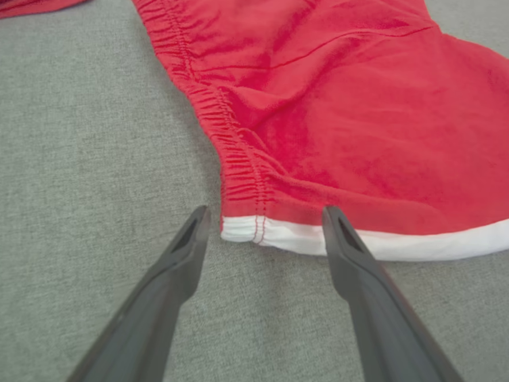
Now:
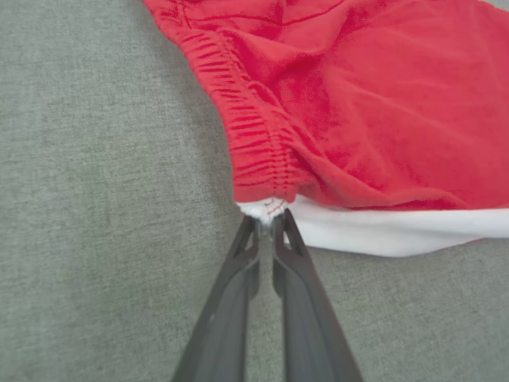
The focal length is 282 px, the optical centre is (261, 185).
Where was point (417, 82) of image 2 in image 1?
[386, 108]
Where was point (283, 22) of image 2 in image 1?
[271, 66]
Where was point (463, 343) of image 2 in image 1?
[436, 330]
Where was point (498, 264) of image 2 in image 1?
[465, 261]
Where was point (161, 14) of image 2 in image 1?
[173, 69]
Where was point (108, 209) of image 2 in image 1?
[133, 221]
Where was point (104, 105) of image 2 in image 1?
[128, 139]
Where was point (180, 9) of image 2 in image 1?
[187, 63]
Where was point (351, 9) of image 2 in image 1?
[327, 55]
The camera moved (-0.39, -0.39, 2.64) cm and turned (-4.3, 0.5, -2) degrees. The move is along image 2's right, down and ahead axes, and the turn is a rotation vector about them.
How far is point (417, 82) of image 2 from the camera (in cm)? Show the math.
In image 1: (386, 108)
Lens distortion: small
Corrected for the turn = (386, 108) rotated by (4.3, -0.5, 2) degrees = (389, 90)
Parallax in x = 389 - 417 = -28 px
Pixels from centre = 389 - 261 = 128 px
Depth = (focal length · move right - pixels from centre · move ahead) / parallax = (282 · (-0.39) - 128 · 2.64) / (-28) = (-109.98 - 337.92) / (-28) = -447.9 / (-28) = 16.0 cm
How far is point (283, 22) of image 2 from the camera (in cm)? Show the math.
In image 1: (271, 66)
Lens distortion: small
Corrected for the turn = (271, 66) rotated by (4.3, -0.5, 2) degrees = (274, 41)
Parallax in y = 41 - 22 = 19 px
Pixels from centre = 41 - 185 = -144 px
Depth = (focal length · move down - pixels from centre · move ahead) / parallax = (282 · (-0.39) - (-144) · 2.64) / 19 = (-109.98 - (-380.16)) / 19 = 270.18 / 19 = 14.2 cm
